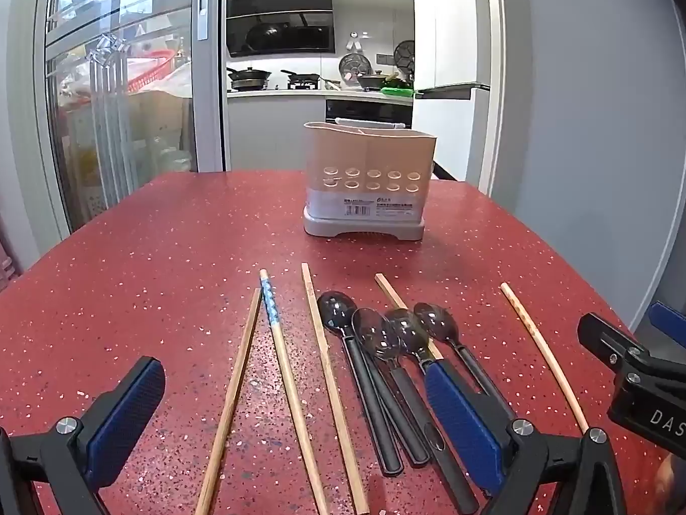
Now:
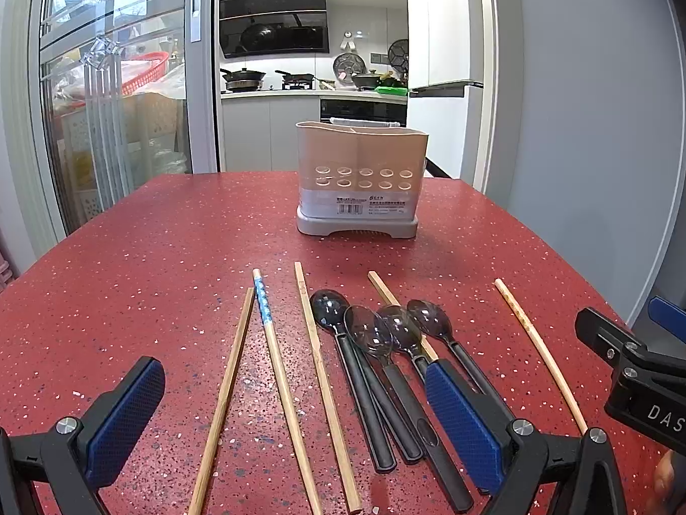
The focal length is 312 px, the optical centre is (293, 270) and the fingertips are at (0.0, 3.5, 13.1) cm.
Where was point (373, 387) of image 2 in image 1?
[381, 391]
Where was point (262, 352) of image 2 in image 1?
[269, 353]
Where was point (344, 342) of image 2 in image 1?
[352, 345]
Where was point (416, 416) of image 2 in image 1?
[424, 421]
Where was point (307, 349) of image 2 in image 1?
[314, 351]
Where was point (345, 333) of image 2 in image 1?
[352, 336]
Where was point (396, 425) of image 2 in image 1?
[403, 428]
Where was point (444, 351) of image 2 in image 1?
[451, 355]
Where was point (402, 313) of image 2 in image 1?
[409, 316]
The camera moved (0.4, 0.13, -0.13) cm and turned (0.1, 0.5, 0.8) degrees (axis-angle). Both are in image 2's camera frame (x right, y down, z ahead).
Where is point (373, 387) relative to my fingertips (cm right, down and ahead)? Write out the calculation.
In image 1: (381, 391)
Lens distortion: small
With the camera's turn undone = (381, 391) rotated by (-0.1, -0.5, -0.8) degrees = (380, 390)
Disparity in x = 380 - 373 = 7 px, too small to triangulate
Estimated depth: about 18.1 cm
Right of the camera: about 5.0 cm
Down from the camera: about 7.4 cm
From the fingertips = (right, down, depth) - fingertips = (5.0, 7.4, 18.1) - (0.0, 3.5, 13.1) = (5.0, 3.9, 5.0) cm
Would the fingertips close on that exact spot? no
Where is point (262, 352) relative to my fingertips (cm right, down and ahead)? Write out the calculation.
In image 1: (269, 353)
Lens distortion: small
With the camera's turn undone = (269, 353) rotated by (-0.1, -0.5, -0.8) degrees = (267, 354)
Disparity in x = 267 - 262 = 5 px, too small to triangulate
Estimated depth: about 21.6 cm
Right of the camera = (x - centre x) * depth / focal length = (262 - 293) * 21.6 / 312 = -2.1 cm
Down from the camera = (y - centre y) * depth / focal length = (352 - 270) * 21.6 / 312 = 5.7 cm
From the fingertips = (right, down, depth) - fingertips = (-2.1, 5.7, 21.6) - (0.0, 3.5, 13.1) = (-2.1, 2.2, 8.5) cm
Would the fingertips close on that exact spot? no
